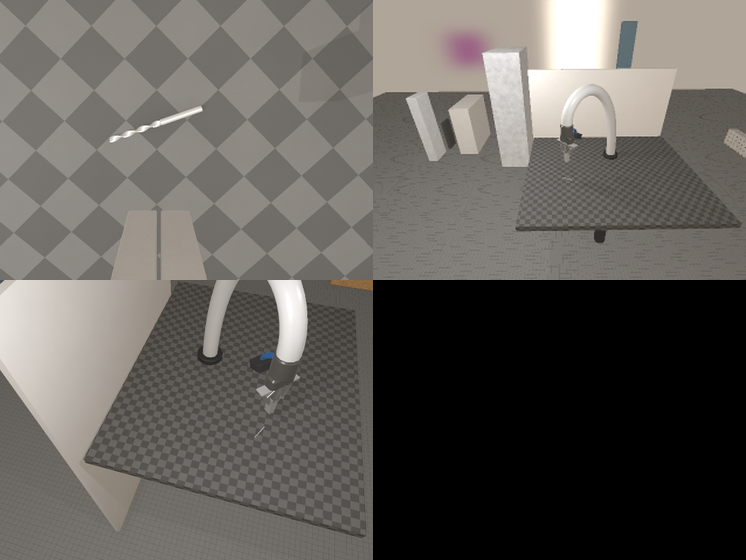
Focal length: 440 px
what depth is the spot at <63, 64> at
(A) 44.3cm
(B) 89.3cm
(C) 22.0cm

C

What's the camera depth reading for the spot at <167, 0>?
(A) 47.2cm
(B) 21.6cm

B

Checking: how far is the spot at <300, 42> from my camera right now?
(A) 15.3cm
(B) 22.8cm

B

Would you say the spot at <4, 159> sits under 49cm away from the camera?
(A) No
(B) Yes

B

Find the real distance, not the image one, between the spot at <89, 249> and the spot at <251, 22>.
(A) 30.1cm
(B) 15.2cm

B

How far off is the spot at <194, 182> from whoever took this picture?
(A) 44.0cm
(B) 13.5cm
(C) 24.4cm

C

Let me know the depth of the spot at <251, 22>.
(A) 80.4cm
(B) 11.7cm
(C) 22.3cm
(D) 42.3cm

C

